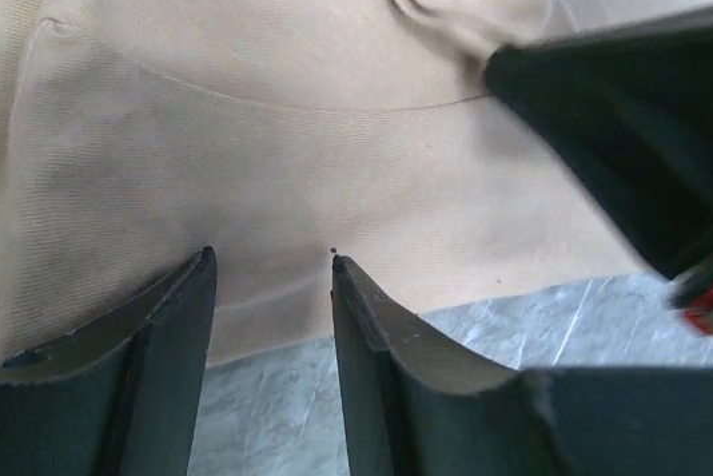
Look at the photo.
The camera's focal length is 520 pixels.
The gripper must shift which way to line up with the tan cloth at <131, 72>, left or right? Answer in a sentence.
Relative to the end effector, the tan cloth at <131, 72> falls on the left.
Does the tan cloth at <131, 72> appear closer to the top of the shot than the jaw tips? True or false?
True.
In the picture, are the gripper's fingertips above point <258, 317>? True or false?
True.
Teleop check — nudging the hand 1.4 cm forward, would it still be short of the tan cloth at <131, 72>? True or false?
true
